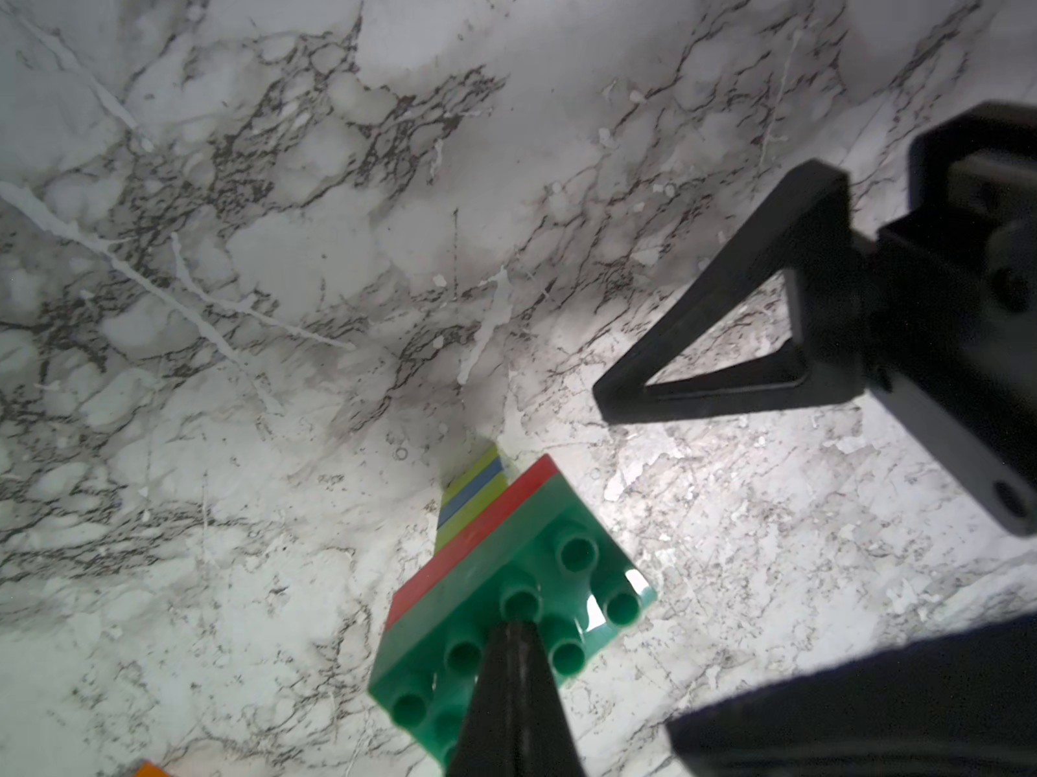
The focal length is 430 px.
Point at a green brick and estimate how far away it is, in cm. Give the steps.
Location: (512, 578)
Edges: (400, 726), (608, 535)
Size in the image = sqrt((608 - 400)**2 + (726 - 535)**2) = 282 px
True size ~ 5.7 cm
Depth = focal length * true size / size in the image = 430 * 5.7 / 282 = 8.7 cm
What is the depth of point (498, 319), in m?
0.176
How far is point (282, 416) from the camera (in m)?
0.175
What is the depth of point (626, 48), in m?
0.163
